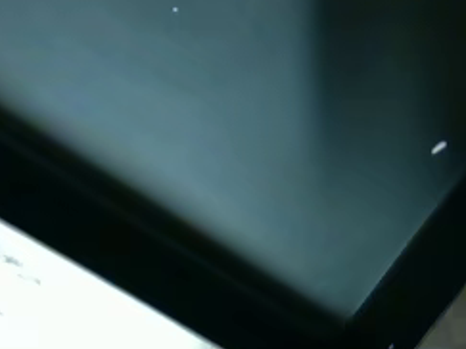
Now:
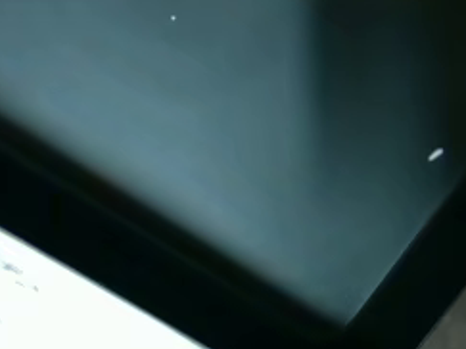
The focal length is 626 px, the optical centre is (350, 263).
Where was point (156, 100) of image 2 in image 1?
[158, 93]
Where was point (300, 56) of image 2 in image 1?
[302, 48]
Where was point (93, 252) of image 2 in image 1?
[94, 245]
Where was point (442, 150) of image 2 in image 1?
[444, 143]
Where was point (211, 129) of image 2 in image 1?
[214, 122]
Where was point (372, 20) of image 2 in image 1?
[376, 12]
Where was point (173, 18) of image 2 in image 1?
[175, 9]
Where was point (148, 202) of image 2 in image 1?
[150, 195]
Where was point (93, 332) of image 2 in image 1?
[94, 326]
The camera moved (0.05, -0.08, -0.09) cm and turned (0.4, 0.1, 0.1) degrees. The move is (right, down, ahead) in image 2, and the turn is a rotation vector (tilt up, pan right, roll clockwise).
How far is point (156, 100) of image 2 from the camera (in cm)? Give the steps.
In image 1: (158, 93)
Lens distortion: small
Corrected for the turn = (158, 93) rotated by (-0.4, -0.1, -0.1) degrees = (157, 98)
Shift in y = 98 - 100 = -2 px, too small to triangulate
Depth by eye ~ 21.1 cm
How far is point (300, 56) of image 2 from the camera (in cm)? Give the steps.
In image 1: (302, 48)
Lens distortion: small
Corrected for the turn = (302, 48) rotated by (-0.4, -0.1, -0.1) degrees = (301, 53)
Shift in y = 53 - 56 = -3 px, too small to triangulate
Depth by eye ~ 21.3 cm
